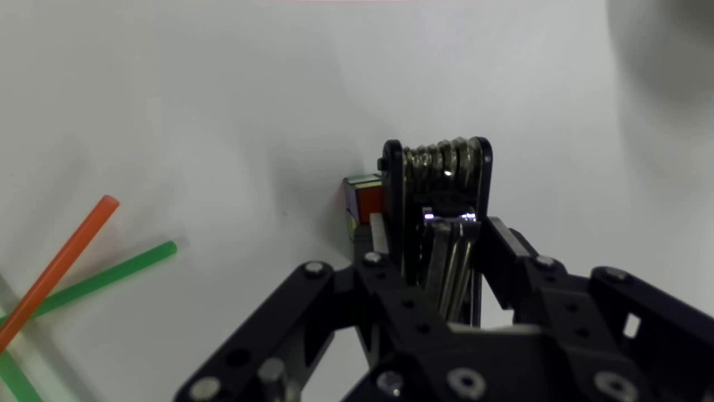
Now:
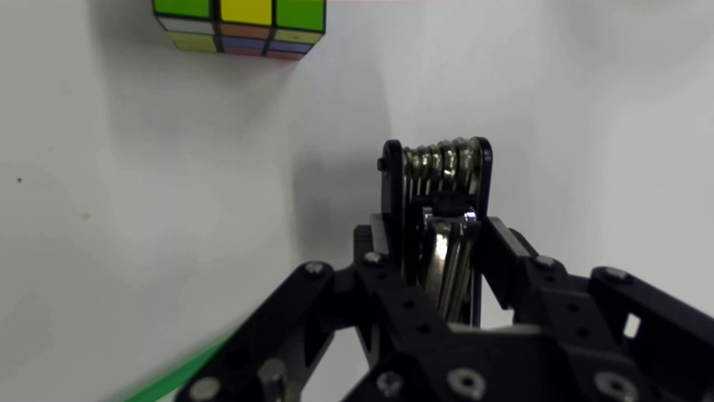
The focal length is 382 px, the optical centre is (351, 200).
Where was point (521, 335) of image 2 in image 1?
on the gripper
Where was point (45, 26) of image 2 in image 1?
[271, 269]
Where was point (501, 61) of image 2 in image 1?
[594, 214]
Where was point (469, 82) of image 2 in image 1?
[569, 236]
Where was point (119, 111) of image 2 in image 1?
hidden
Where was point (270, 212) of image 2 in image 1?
hidden
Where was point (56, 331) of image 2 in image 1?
out of view
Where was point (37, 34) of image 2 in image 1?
[267, 275]
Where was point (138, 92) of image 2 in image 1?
hidden
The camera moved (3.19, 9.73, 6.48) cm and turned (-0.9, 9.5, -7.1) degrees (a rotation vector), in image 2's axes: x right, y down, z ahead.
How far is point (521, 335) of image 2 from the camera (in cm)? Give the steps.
Match in image 1: it moves with the camera, so can't triangulate
Depth by eye ≈ 9.2 cm
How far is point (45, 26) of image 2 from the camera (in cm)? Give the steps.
Match in image 1: (271, 269)
Lens distortion: small
With the camera's turn undone = (271, 269) rotated by (0.9, -9.5, 7.1) degrees = (194, 251)
Parallax in y = 251 - 26 = 225 px
Pixels from centre = 251 - 200 = 51 px
Depth = (focal length · move down - pixels from centre · move ahead) / parallax = (382 · 9.73 - 51 · 6.48) / 225 = (3716.86 - 330.48) / 225 = 3386.38 / 225 = 15.1 cm
